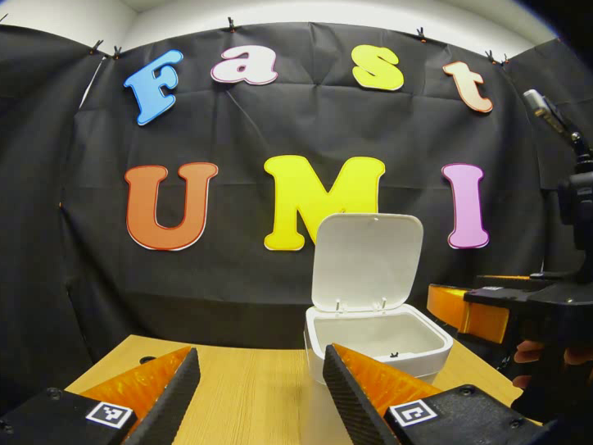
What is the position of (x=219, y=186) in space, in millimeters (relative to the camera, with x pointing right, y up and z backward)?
(-190, 104, -625)

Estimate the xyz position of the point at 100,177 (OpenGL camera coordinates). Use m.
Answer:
(-0.562, 0.164, -0.598)

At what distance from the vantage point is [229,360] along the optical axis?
21.57 inches

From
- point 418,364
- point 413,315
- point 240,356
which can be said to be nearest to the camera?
point 418,364

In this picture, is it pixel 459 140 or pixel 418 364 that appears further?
pixel 459 140

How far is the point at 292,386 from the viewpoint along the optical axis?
0.455 m

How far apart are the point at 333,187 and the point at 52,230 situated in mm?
843

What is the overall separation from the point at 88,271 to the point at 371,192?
0.852m

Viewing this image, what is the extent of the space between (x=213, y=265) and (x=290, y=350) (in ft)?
1.093

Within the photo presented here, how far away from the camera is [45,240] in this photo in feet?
1.681

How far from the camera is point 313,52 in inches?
25.37

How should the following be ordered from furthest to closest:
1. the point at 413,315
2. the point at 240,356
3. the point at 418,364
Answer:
the point at 240,356
the point at 413,315
the point at 418,364

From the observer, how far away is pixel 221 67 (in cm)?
62.8

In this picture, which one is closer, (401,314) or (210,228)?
(401,314)

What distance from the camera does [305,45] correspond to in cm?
64.5

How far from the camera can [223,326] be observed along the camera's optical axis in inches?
24.97

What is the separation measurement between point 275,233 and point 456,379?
1.974 feet

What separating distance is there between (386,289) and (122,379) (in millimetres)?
382

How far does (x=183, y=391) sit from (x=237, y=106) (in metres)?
0.704

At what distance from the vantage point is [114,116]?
60.5 cm

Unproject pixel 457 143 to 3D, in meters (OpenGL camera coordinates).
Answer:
(0.502, 0.284, -0.667)

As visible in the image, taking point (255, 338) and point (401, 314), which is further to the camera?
point (255, 338)

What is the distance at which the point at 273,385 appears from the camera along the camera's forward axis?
1.487 ft
